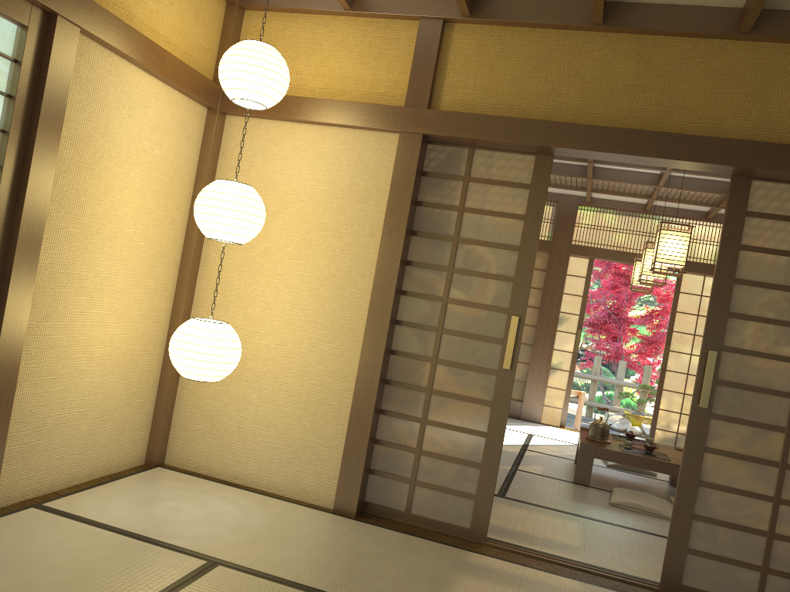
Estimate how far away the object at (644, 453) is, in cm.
572.6
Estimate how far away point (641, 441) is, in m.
6.39
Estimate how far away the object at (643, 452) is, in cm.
583.6
